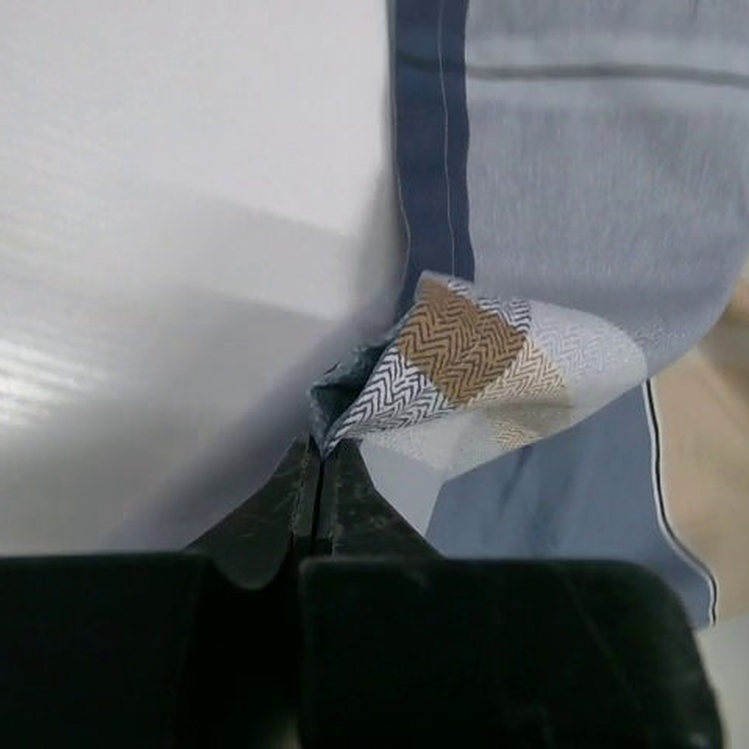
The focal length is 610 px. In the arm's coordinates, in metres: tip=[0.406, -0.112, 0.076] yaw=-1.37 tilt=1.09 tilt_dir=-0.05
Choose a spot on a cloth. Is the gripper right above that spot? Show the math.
Cloth: pixel (589, 149)
Going straight down, the gripper lands at: (259, 456)
Gap right in the image ~ 0.126 m
Gap up in the image ~ 0.122 m
Image right, in the arm's axes = (cos(yaw), sin(yaw)) = (cos(-1.37), sin(-1.37)) = (0.199, -0.980)
Image up, in the arm's axes = (-sin(yaw), cos(yaw)) = (0.980, 0.199)
Move = gap right * image right + gap up * image up = 0.126 * (0.199, -0.980) + 0.122 * (0.980, 0.199) = (0.145, -0.099) m
Target = tip + move = (0.406, -0.112) + (0.145, -0.099) = (0.551, -0.211) m
Length of the move = sqrt(0.145**2 + (-0.099)**2) = 0.176 m
Lined up (within 0.02 m)? 0.176 >= 0.02, so no
